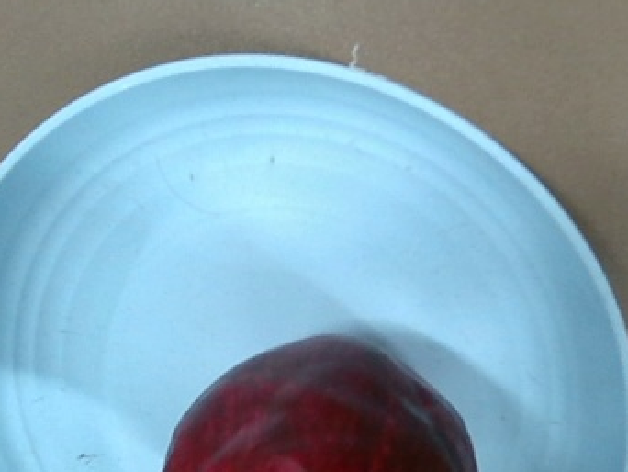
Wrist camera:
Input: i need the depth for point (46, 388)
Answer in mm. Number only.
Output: 224
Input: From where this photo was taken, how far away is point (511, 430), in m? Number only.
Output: 0.197
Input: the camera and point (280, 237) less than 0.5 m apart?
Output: yes
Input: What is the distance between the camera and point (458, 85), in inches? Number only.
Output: 7.6
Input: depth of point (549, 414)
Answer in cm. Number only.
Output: 19.0
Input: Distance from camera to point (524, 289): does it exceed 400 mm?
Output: no
